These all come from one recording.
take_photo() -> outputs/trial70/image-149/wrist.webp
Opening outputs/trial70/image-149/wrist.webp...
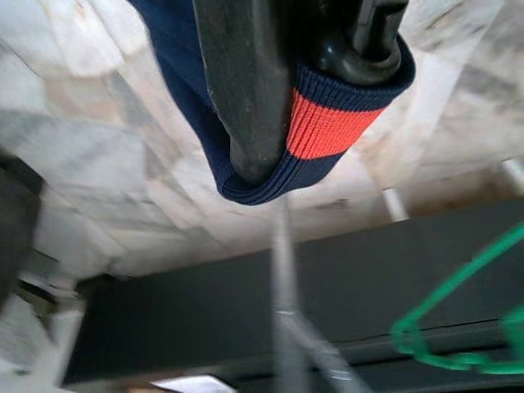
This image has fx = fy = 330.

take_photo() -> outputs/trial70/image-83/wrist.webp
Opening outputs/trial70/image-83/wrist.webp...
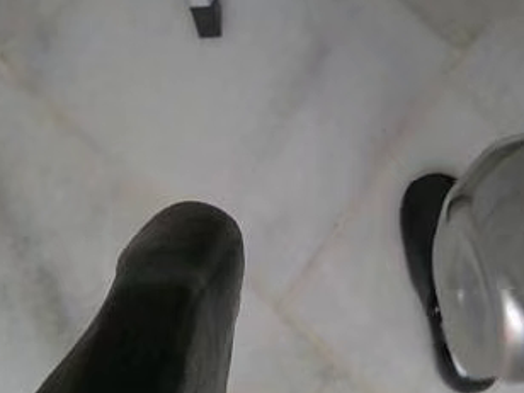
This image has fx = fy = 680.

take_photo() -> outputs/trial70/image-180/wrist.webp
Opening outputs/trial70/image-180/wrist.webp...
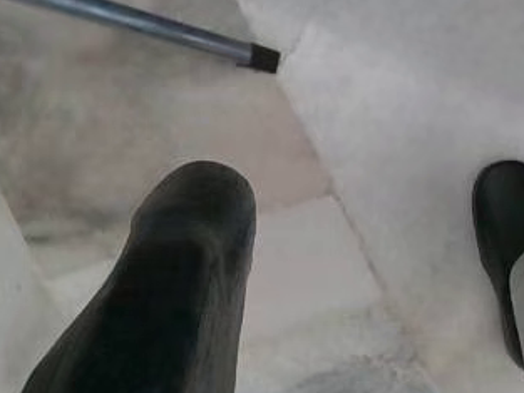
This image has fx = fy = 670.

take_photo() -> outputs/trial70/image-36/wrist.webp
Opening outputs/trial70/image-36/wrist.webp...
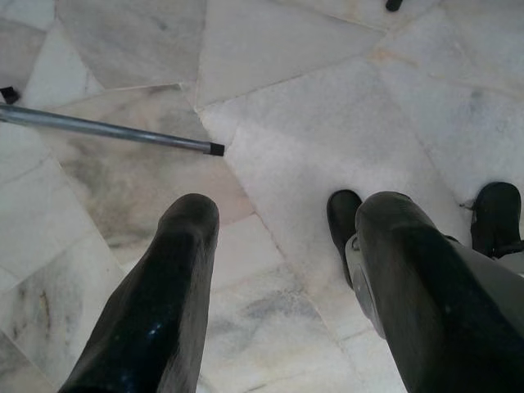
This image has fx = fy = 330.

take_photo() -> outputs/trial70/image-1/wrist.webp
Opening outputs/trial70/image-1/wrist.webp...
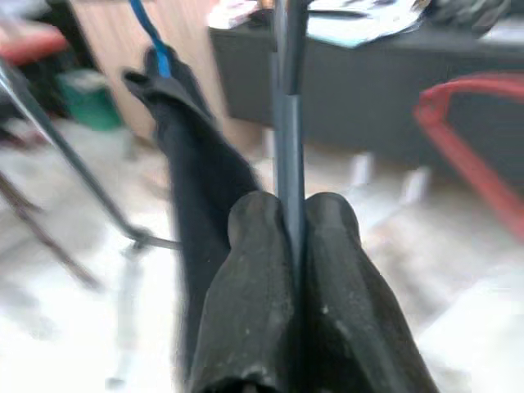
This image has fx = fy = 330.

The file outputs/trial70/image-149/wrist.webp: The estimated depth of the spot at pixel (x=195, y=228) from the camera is 1.226 m.
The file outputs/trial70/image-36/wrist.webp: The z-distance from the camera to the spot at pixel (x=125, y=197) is 0.632 m.
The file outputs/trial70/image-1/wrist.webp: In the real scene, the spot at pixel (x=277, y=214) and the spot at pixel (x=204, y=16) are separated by 1.204 m, point to point.
